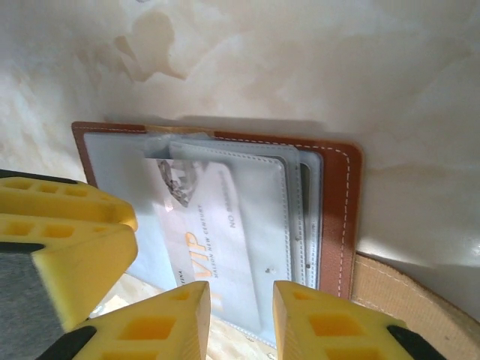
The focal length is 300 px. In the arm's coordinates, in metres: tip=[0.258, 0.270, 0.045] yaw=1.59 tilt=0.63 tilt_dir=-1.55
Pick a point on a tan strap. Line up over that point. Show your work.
Tan strap: at (405, 292)
Where the gripper would land: (282, 251)
Gap right in the image ≈ 0.042 m
Gap up in the image ≈ -0.005 m
Image right, in the arm's axes = (cos(yaw), sin(yaw)) = (cos(1.59), sin(1.59)) = (-0.019, 1.000)
Image up, in the arm's axes = (-sin(yaw), cos(yaw)) = (-1.000, -0.019)
Move = gap right * image right + gap up * image up = 0.042 * (-0.019, 1.000) + (-0.005) * (-1.000, -0.019) = (0.004, 0.042) m
Target = tip + move = (0.258, 0.270) + (0.004, 0.042) = (0.262, 0.312) m
Length of the move = sqrt(0.004^2 + 0.042^2) = 0.042 m
Already lined up (within 0.02 m)? 0.042 >= 0.02, so no
